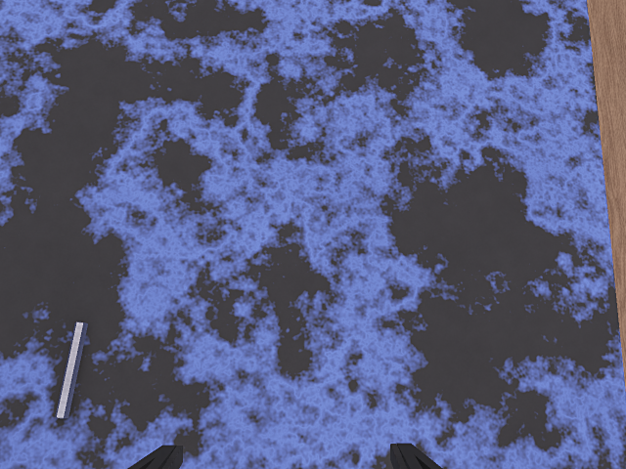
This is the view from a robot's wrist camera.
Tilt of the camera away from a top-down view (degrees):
19
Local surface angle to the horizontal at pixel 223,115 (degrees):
0
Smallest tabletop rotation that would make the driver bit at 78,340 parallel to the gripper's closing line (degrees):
85
